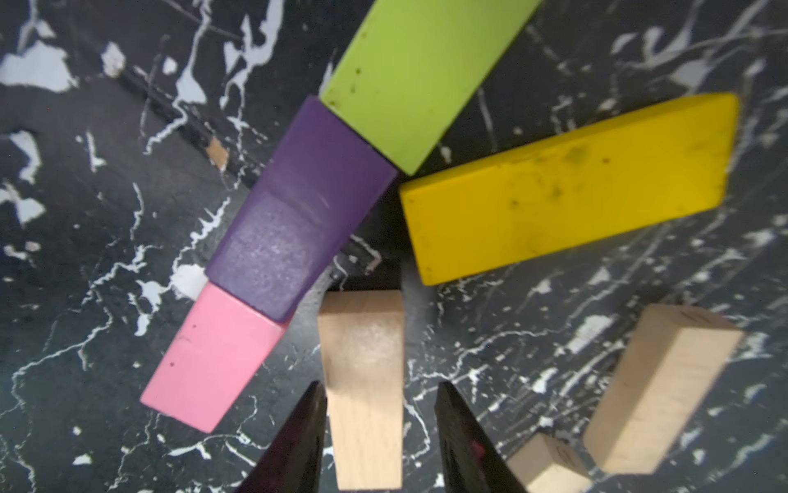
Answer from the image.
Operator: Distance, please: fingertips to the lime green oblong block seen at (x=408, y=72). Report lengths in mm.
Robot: roughly 93 mm
